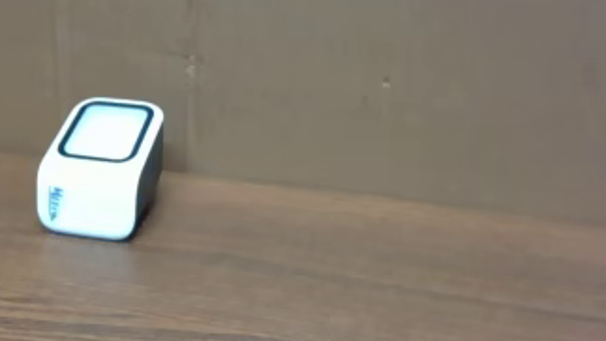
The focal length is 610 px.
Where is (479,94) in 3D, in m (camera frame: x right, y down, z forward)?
(0.159, -0.070, 0.598)

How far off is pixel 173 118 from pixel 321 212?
18.6 cm

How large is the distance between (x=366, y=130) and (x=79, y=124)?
10.91 inches

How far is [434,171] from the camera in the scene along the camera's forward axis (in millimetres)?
628

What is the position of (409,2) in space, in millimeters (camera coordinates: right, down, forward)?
(93, -151, 574)

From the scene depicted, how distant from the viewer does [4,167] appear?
2.029ft

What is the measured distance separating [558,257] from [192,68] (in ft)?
1.24

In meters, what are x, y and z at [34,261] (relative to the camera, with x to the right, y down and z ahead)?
(-0.214, 0.073, 0.458)

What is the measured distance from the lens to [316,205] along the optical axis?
0.61 m

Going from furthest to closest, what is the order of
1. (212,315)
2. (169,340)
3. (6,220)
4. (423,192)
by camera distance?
(423,192)
(6,220)
(212,315)
(169,340)

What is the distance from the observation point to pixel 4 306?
40.0 cm

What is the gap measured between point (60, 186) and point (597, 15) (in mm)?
478

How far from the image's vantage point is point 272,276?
479 mm

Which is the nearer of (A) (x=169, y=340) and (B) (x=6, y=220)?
(A) (x=169, y=340)

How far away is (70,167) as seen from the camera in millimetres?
489

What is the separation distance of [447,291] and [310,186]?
20.4 centimetres

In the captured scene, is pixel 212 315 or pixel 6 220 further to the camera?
pixel 6 220

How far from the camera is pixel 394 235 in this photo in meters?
0.57

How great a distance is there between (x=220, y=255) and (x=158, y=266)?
55mm

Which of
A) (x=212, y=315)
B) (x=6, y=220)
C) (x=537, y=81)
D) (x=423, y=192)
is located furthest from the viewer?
(x=423, y=192)

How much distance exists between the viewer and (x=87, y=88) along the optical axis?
631 millimetres

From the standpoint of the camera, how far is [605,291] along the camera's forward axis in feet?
1.69
